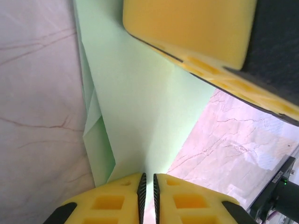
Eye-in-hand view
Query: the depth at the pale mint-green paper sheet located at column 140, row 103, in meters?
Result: It's about 0.079m away.
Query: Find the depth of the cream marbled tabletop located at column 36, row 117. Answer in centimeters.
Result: About 5.3cm.
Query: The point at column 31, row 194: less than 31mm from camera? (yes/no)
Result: no
